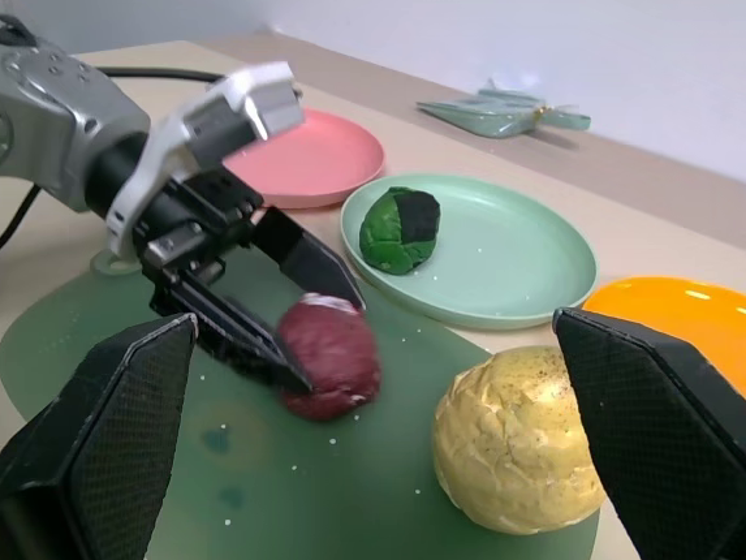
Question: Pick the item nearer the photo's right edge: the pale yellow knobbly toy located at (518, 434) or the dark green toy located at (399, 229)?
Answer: The pale yellow knobbly toy.

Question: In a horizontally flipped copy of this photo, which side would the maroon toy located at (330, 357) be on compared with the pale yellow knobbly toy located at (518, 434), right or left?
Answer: Right.

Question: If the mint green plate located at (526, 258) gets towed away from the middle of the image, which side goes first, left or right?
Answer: Right.

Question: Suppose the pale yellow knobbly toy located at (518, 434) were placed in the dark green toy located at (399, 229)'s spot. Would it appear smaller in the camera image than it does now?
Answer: Yes.

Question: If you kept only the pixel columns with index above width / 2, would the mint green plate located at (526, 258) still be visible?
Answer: Yes.

